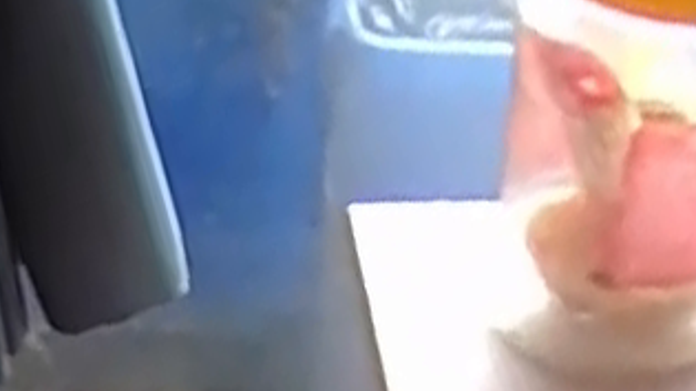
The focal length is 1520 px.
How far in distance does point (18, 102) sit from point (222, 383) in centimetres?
73.2

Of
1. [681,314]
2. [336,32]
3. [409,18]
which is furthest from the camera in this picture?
[409,18]

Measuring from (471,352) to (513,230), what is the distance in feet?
0.209

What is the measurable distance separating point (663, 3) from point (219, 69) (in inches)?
18.95

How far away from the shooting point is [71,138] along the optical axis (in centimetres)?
61.2

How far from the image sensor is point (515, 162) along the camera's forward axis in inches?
23.27

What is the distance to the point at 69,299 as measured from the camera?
70.3cm

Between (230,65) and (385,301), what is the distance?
416 mm

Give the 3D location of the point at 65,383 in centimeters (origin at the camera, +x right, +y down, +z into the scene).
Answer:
(-22.7, 15.1, 121.1)

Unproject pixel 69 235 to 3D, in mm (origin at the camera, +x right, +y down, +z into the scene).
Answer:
(-122, 17, 658)

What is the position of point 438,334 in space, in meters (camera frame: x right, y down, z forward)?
(0.034, 0.052, 0.575)

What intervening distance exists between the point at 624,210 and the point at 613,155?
21 mm

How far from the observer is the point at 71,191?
63.1 centimetres

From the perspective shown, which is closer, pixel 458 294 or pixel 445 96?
pixel 458 294

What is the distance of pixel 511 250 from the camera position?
62.6 centimetres

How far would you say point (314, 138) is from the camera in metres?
1.151

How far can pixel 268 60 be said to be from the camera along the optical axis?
41.75 inches

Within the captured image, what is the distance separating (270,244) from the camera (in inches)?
47.10

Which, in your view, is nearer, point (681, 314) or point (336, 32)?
point (681, 314)

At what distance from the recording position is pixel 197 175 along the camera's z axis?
3.558ft

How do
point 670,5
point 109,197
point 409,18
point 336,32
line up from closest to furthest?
point 670,5
point 109,197
point 336,32
point 409,18

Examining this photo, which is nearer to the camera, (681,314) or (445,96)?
(681,314)

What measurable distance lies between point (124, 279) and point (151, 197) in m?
0.063
